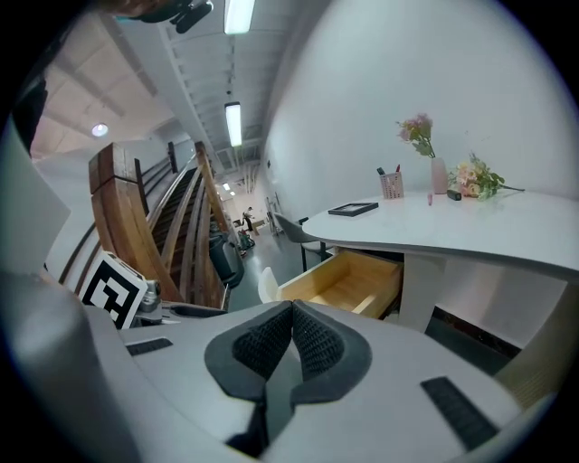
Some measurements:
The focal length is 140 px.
Prompt: How much farther off is the spot at pixel (298, 197) than the spot at pixel (294, 149)?
Response: approx. 0.44 metres

Prompt: Checking: how far is the spot at pixel (318, 327) from my camera right now?
Response: approx. 0.07 metres

Prompt: What's the camera depth reading for the spot at pixel (337, 262)?
Response: approx. 0.48 metres

